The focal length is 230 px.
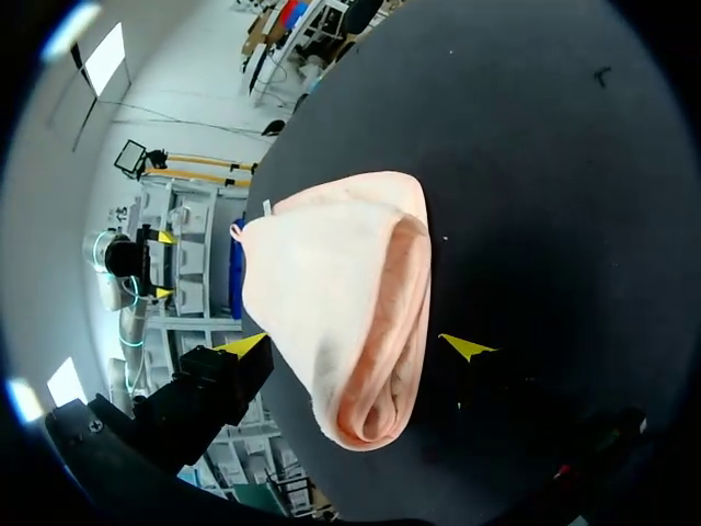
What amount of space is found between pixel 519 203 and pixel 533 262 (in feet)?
0.091

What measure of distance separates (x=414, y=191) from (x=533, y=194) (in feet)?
0.244

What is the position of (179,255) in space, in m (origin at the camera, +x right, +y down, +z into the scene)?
(-1.524, -0.044, 1.564)

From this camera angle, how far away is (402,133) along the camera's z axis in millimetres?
149

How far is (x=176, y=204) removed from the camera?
1.699 metres

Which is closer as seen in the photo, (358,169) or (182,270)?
(358,169)

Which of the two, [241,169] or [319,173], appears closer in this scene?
[319,173]

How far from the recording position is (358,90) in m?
0.204

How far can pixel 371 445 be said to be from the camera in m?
0.113

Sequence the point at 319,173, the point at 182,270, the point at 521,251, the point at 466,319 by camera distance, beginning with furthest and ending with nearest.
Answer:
the point at 182,270, the point at 319,173, the point at 466,319, the point at 521,251

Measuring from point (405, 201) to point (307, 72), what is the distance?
2.533 m

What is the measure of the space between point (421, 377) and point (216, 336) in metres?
2.215

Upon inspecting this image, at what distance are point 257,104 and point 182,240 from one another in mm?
1622

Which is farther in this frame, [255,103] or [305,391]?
[255,103]

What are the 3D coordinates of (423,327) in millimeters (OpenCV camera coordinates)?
(38, 37, 122)

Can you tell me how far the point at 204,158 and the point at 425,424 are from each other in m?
2.515

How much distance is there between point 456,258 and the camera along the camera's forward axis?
11.4 centimetres

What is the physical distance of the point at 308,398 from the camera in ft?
0.885

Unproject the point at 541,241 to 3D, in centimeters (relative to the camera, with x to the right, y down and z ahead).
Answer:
(8.0, -0.8, 7.5)

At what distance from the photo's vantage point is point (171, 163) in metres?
1.529

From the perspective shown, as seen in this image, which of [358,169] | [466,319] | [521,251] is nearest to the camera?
[521,251]

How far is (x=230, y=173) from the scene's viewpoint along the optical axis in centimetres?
188.2

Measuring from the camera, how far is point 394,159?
156 mm
